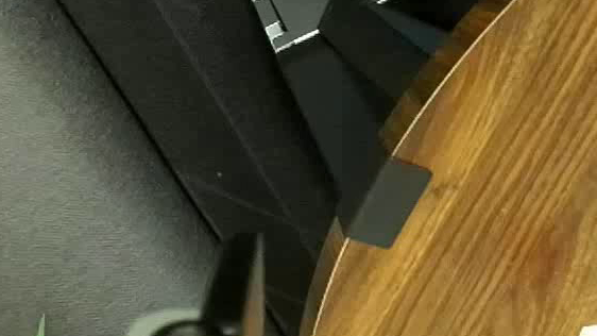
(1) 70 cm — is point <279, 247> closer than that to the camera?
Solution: No
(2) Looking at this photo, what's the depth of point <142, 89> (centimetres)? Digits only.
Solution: 142.7
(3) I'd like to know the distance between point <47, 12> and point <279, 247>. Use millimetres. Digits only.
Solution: 731
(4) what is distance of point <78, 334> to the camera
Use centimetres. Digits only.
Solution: 117.1
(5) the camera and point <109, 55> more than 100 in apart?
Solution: No
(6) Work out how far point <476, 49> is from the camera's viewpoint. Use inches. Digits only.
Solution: 14.5
